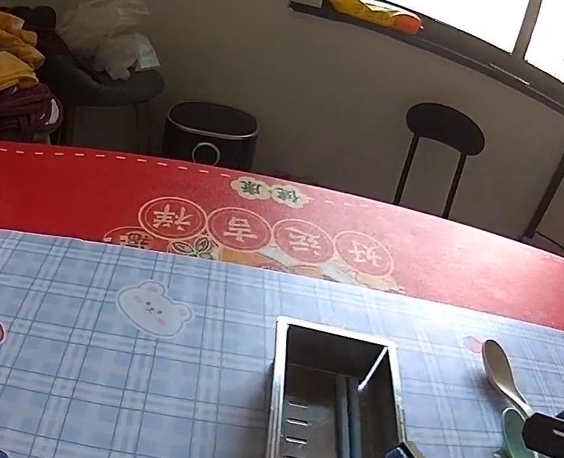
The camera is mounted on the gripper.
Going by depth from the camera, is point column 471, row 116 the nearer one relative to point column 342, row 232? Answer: Nope.
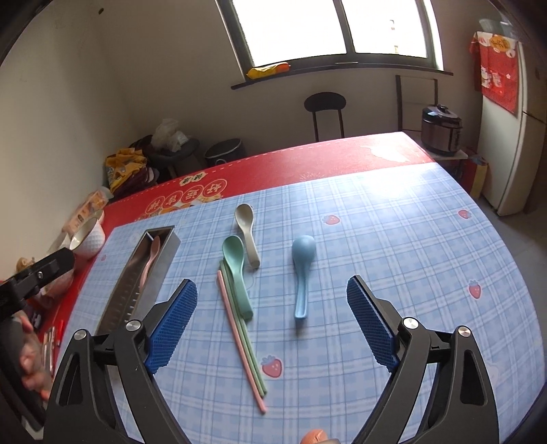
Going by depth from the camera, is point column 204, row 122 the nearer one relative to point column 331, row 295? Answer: Nope.
